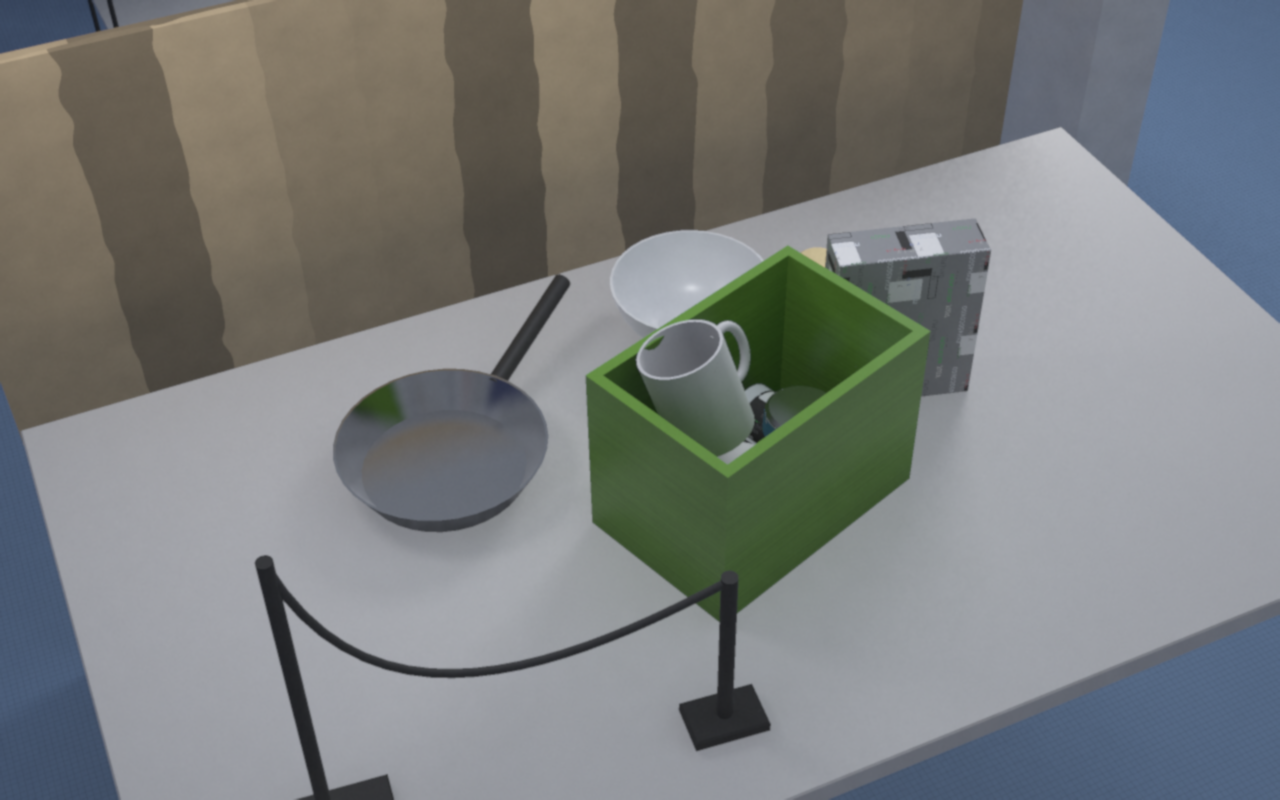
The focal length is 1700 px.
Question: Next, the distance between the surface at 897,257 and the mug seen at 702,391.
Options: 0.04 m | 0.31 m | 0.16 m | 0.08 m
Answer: 0.31 m

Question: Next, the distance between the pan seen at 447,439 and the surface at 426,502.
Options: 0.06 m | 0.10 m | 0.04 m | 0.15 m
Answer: 0.10 m

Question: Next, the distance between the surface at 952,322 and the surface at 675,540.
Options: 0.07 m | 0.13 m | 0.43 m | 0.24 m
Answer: 0.43 m

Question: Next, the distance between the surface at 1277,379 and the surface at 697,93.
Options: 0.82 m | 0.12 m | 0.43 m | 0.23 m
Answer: 0.82 m

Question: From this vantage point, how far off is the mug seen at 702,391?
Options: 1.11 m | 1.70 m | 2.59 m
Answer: 1.70 m

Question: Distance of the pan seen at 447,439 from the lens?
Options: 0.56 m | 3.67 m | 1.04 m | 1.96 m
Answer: 1.96 m

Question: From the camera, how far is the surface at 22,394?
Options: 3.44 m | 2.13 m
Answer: 2.13 m

